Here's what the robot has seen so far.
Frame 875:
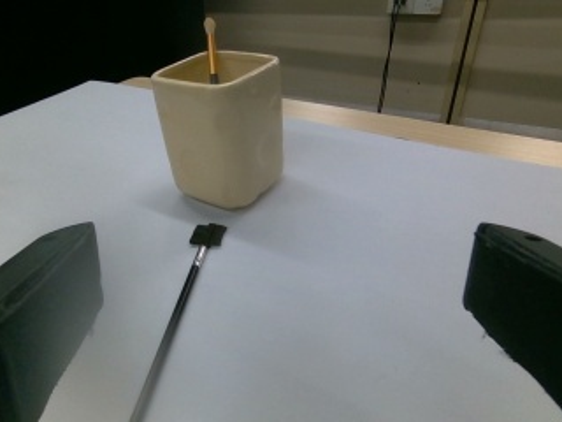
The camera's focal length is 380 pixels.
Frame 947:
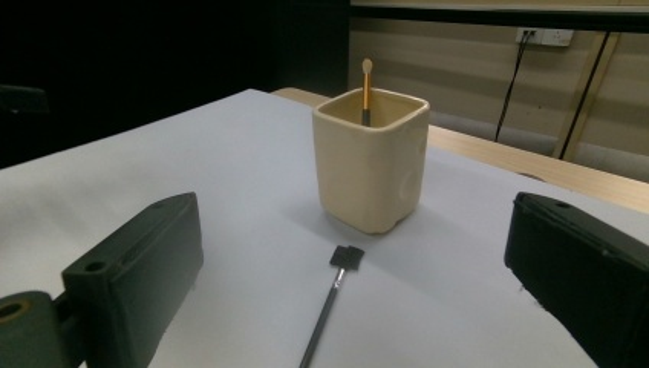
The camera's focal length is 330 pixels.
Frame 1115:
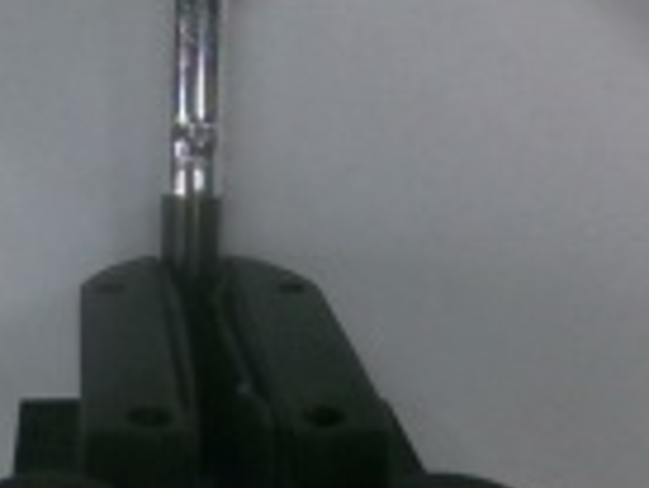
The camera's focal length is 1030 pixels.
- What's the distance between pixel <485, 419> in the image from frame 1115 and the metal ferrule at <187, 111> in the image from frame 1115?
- 4.4 centimeters
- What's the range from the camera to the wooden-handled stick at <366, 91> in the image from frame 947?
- 32.0 centimeters
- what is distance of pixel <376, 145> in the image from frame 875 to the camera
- 40.8 centimeters
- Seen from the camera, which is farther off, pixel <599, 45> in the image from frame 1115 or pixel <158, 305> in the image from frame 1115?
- pixel <599, 45> in the image from frame 1115
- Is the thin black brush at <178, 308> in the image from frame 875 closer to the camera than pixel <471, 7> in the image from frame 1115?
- no
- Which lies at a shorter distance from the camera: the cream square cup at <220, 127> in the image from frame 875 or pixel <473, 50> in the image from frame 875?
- the cream square cup at <220, 127> in the image from frame 875
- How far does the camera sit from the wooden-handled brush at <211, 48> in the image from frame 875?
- 32.5 centimeters
